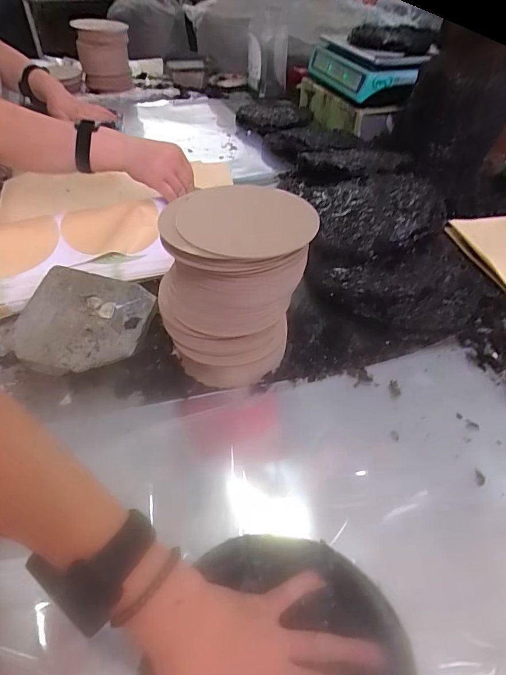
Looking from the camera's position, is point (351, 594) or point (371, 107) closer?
point (351, 594)

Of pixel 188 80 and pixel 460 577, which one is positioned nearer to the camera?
pixel 460 577

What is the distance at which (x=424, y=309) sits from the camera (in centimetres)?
56.7

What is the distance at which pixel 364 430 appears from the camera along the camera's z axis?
475 millimetres

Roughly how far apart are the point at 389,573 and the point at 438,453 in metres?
0.14

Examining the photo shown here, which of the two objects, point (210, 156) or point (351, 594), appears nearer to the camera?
point (351, 594)

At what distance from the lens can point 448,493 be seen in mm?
423

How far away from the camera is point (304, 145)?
0.87 meters

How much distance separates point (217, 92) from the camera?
54.08 inches

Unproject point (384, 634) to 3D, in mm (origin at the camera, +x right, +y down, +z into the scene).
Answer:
(91, 206, 295)

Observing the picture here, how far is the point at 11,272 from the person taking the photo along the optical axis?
23.89 inches

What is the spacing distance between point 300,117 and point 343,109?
105 millimetres

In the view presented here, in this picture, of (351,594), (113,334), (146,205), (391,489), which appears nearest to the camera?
(351,594)

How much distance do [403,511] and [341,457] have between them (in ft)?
0.25

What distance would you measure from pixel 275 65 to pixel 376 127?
537 millimetres

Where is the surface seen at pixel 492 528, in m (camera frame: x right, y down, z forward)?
(0.224, 0.179, 0.398)

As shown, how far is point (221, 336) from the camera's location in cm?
45.2

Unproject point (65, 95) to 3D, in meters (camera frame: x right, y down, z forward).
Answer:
(-0.429, -0.553, 0.970)

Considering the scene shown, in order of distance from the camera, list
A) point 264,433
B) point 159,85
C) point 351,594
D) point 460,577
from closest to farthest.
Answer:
1. point 351,594
2. point 460,577
3. point 264,433
4. point 159,85

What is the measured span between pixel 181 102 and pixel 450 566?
4.276 feet

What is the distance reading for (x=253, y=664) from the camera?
284mm

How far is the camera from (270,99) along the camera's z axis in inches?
51.00

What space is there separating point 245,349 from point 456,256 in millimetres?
341
